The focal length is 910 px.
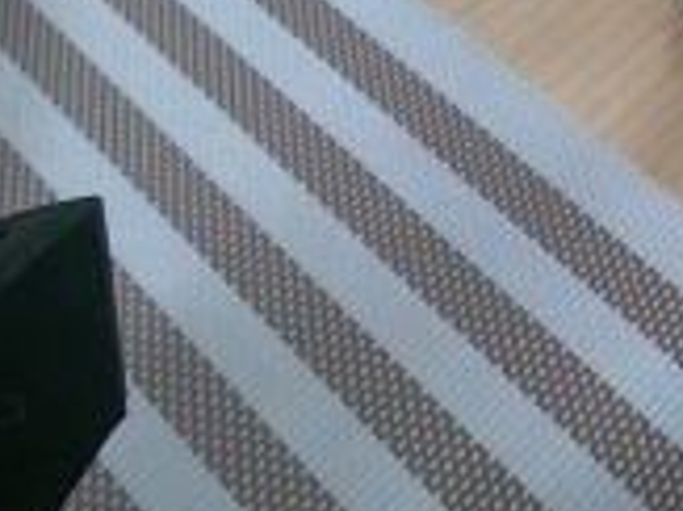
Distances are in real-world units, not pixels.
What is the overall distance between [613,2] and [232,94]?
0.278 feet

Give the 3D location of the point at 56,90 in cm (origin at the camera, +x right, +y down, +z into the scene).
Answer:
(-5.7, -3.4, 19.3)

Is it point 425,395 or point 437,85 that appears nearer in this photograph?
point 425,395

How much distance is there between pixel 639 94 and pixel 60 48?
0.121m

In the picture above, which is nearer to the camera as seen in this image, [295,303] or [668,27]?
[295,303]

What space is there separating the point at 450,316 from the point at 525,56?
6.1cm

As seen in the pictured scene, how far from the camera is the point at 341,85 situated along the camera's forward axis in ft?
0.614

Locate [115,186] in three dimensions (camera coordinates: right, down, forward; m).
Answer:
(-0.042, -0.013, 0.181)

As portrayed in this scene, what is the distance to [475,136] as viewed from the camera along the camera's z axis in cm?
17.8

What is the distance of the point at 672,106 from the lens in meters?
0.178

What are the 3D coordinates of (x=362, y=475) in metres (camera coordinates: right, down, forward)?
(0.004, 0.036, 0.151)

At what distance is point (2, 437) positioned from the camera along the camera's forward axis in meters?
0.075

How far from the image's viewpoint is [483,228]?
16.9 centimetres

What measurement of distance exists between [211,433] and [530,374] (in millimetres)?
54

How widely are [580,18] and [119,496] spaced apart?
130mm

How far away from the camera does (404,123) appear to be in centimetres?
18.1

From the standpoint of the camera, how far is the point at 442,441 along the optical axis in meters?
0.152

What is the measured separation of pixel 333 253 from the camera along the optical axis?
0.558 feet

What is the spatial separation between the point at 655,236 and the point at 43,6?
138mm

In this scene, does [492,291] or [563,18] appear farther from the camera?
[563,18]

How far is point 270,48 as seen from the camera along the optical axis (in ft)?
0.634
